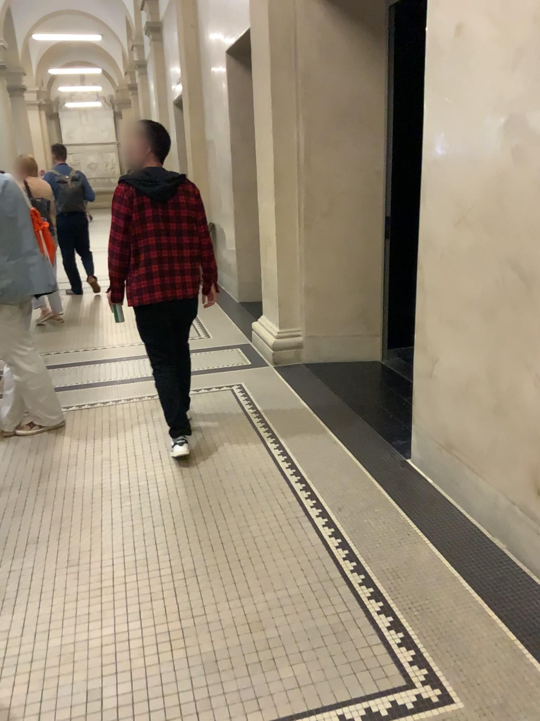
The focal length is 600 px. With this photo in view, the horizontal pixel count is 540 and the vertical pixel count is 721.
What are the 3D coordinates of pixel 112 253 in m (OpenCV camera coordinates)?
(-0.84, -0.55, 3.16)

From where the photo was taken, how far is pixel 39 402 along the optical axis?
366 centimetres

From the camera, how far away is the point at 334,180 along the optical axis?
173 inches

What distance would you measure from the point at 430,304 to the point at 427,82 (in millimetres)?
945

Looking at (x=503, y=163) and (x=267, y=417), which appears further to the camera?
(x=267, y=417)

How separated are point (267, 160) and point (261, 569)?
313 centimetres

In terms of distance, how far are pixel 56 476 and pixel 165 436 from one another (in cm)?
67

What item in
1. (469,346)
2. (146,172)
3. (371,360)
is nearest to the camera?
(469,346)

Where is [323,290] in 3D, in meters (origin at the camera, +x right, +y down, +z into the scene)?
(0.40, -0.53, 4.64)

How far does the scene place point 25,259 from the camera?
3402 millimetres

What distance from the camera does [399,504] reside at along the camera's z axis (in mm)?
2766

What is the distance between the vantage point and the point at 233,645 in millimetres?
1977

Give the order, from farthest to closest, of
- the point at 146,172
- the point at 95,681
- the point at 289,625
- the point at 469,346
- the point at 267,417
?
the point at 267,417 > the point at 146,172 > the point at 469,346 > the point at 289,625 > the point at 95,681

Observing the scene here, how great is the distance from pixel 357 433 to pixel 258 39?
2922 mm

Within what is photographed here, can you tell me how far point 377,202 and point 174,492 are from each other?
2.69 meters

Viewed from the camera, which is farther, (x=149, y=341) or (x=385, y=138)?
(x=385, y=138)

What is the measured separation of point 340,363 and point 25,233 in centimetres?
246

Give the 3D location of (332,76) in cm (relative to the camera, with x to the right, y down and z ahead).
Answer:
(42, -197, 419)

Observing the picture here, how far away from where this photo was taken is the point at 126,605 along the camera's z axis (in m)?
2.18

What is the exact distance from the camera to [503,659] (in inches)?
73.9

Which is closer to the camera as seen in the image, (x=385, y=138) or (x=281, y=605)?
(x=281, y=605)

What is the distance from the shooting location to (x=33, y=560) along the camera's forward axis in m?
2.47

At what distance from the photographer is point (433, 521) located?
8.59 feet
